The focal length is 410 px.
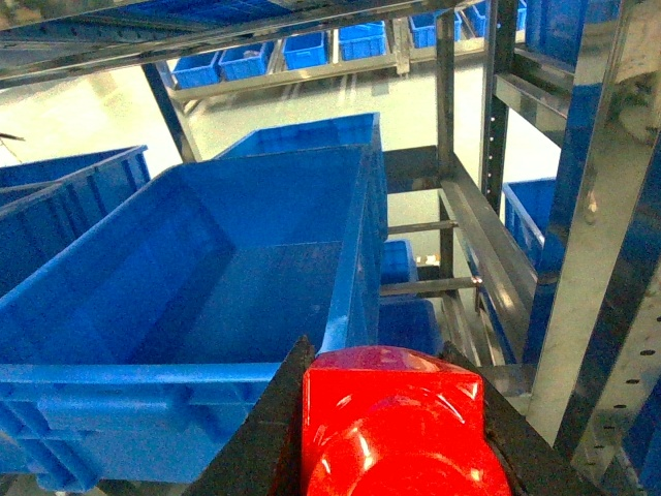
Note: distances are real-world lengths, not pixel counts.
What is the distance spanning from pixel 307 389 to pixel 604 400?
0.517 m

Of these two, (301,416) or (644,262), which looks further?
(644,262)

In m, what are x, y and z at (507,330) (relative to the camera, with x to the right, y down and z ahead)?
(0.209, 0.088, 0.504)

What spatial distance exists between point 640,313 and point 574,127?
21.0 centimetres

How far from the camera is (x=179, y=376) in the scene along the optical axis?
26.1cm

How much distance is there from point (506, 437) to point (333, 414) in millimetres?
29

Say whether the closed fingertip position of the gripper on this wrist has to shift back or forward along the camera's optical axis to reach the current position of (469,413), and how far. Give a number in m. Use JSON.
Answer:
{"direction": "back", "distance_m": 0.031}

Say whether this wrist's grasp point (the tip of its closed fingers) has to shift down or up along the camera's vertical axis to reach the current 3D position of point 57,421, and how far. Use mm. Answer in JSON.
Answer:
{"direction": "down", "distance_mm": 90}

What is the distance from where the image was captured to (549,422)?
435 mm

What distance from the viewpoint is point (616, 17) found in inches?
7.96

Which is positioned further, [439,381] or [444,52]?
[444,52]

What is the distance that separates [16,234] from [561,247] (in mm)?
809

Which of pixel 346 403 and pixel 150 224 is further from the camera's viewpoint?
pixel 150 224

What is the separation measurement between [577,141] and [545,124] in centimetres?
42.9

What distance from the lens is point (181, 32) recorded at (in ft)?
1.852

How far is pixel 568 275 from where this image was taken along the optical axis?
0.302 meters

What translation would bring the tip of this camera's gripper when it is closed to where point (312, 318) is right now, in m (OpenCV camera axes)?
(-0.041, 0.058, 0.450)

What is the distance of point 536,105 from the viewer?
0.654 m

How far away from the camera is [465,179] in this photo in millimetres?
895

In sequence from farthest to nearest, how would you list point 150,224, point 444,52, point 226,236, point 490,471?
point 444,52
point 226,236
point 150,224
point 490,471

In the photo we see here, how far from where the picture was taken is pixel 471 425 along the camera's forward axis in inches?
2.70

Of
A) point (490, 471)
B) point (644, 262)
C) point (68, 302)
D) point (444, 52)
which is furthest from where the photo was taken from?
point (444, 52)

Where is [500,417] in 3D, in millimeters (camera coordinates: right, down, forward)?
(28, 27, 71)

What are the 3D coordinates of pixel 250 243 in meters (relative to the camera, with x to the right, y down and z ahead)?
(-0.149, -0.026, 0.717)

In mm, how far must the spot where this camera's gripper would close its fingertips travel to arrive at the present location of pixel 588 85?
224

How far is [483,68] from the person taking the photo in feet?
2.910

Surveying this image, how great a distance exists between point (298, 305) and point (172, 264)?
0.212 metres
